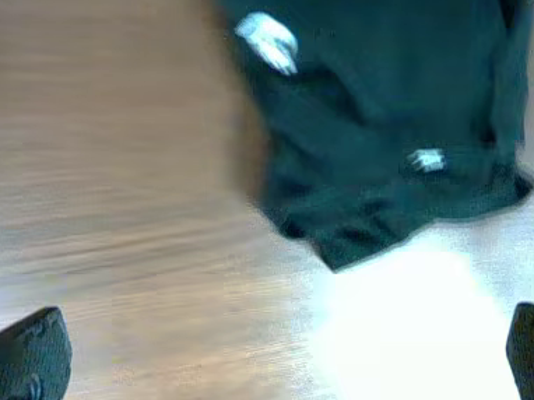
**Question:** how much further forward from fingertips to the dark cloth near [404, 9]
I need it in centimetres.
**Answer:** ~15.9 centimeters

**Question:** how much left or right till im lined up with the dark cloth near [404, 9]
I need it in centimetres.
**Answer:** right by 5.5 centimeters

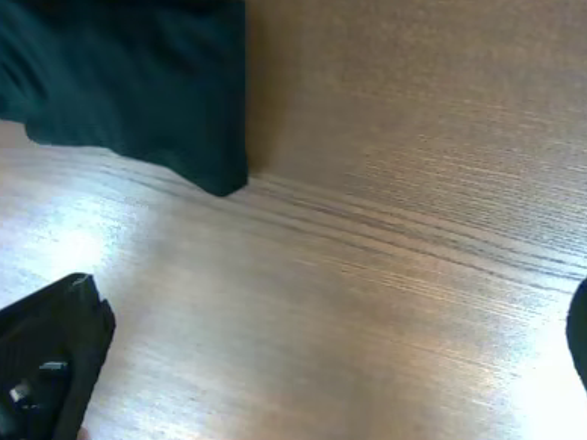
**Question:** how much further forward from fingertips to the dark cloth near [94, 56]
I need it in centimetres.
**Answer:** ~23.3 centimeters

**Question:** how much left or right till im lined up with the dark cloth near [94, 56]
I need it in centimetres.
**Answer:** left by 15.2 centimeters

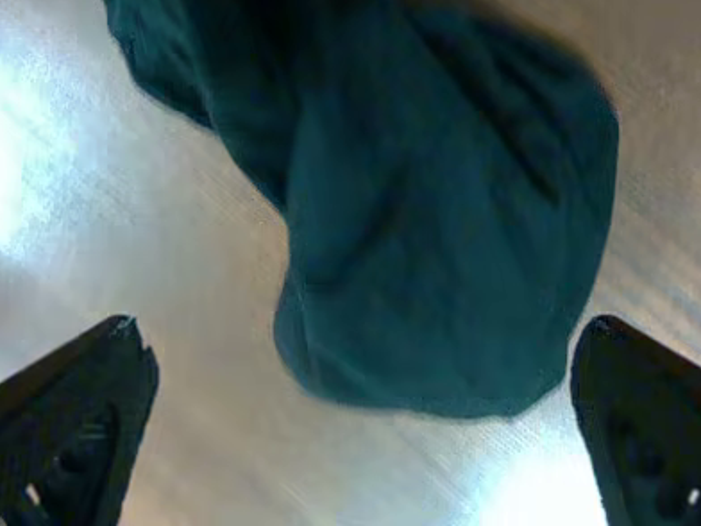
**Question:** how much further forward from fingertips to the dark cloth near [419, 131]
I need it in centimetres.
**Answer:** ~15.1 centimeters

**Question:** how much left or right till im lined up with the dark cloth near [419, 131]
I need it in centimetres.
**Answer:** right by 2.3 centimeters

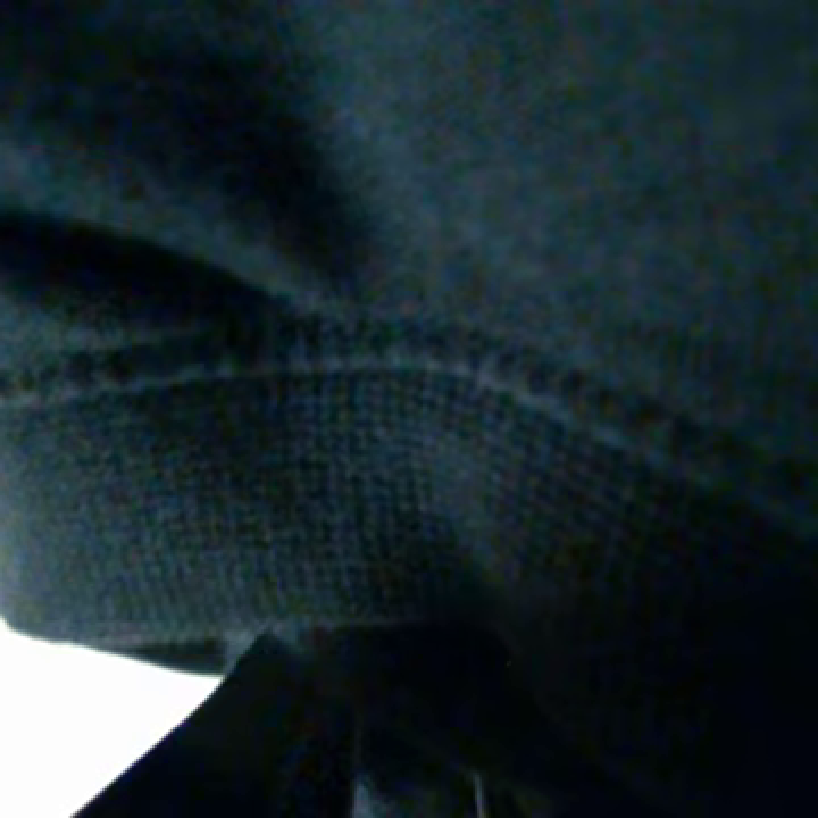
**Question:** how much further forward from fingertips to the black cotton T-shirt near [282, 228]
I need it in centimetres.
**Answer:** ~2.3 centimeters

**Question:** how much left or right till im lined up with the black cotton T-shirt near [282, 228]
I need it in centimetres.
**Answer:** left by 1.7 centimeters

